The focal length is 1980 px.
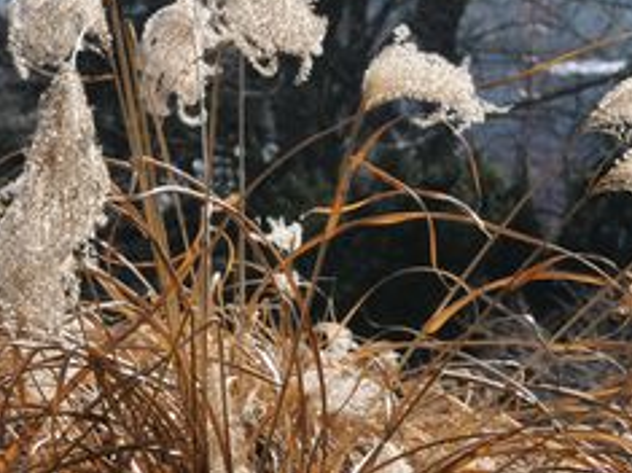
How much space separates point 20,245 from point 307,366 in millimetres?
736

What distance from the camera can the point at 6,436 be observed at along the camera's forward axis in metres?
2.56

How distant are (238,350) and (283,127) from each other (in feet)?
46.3

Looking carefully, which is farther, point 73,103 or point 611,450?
point 611,450

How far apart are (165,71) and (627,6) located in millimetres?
15977

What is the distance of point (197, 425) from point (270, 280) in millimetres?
478

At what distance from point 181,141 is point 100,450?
45.9 feet

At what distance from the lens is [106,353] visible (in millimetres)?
2416

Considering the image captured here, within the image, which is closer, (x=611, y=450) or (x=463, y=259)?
(x=611, y=450)

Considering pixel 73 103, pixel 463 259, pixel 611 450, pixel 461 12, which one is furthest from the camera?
pixel 461 12

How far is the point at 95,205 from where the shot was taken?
6.81 ft

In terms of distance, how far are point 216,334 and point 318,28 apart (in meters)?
0.41

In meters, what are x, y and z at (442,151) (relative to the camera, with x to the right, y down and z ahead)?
(0.92, -0.62, 14.59)

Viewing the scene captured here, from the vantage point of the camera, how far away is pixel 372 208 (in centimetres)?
1242

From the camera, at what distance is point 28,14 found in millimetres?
2488

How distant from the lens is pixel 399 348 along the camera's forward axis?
9.13 feet

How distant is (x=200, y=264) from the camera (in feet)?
8.34

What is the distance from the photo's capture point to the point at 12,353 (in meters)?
2.58

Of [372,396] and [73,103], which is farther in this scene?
[372,396]

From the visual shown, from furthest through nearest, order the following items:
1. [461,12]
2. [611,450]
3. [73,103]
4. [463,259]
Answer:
[461,12]
[463,259]
[611,450]
[73,103]

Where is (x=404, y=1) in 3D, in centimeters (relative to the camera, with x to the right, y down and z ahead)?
(83, -222, 1886)

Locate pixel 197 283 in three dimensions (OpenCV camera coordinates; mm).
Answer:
(-149, 59, 2486)

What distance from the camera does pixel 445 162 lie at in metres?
13.6
